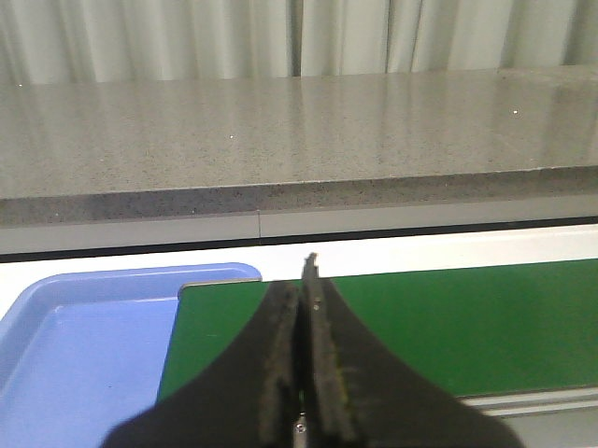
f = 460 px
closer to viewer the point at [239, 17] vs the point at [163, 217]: the point at [163, 217]
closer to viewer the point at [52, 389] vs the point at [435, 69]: the point at [52, 389]
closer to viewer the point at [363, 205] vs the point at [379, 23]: the point at [363, 205]
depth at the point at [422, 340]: 0.38 m
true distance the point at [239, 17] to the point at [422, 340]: 0.96 m
